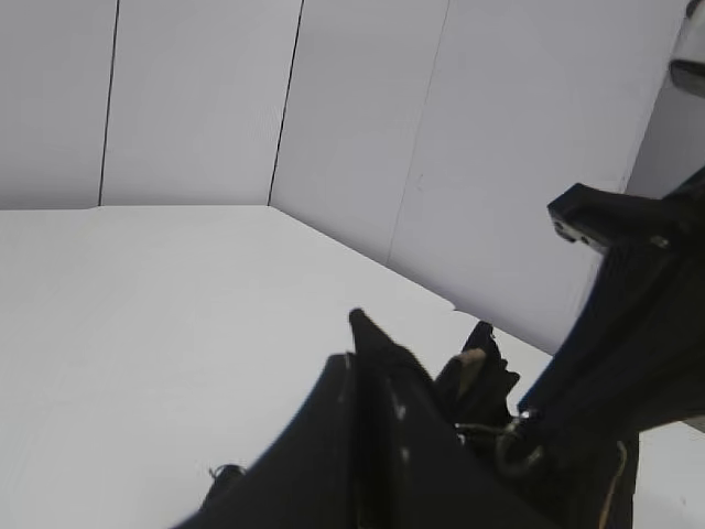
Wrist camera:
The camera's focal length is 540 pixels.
Q: Determine whether pixel <321, 192> or pixel <141, 328> is closer to the camera.
1) pixel <321, 192> 2) pixel <141, 328>
A: 2
Q: Determine whether pixel <474, 99> or pixel <179, 211> is closer to the camera.
1) pixel <474, 99> 2) pixel <179, 211>
A: 1
Q: Determine whether pixel <175, 460> or pixel <238, 67> is closer to the camera.
1) pixel <238, 67> 2) pixel <175, 460>
A: 2
Q: How far off is pixel <346, 146> from whoever took this picture?
1) 73.5 in 2) 35.6 in 3) 151.9 in 4) 17.2 in
A: 2
Q: how far is pixel <175, 460> from pixel <474, 99> in real life
1) 247.7 in 2) 112.9 in 3) 23.4 in 4) 51.4 in
A: 3
Q: How far is pixel <141, 328> from pixel <321, 192>?
1) 38.5 in 2) 19.4 in
A: 2
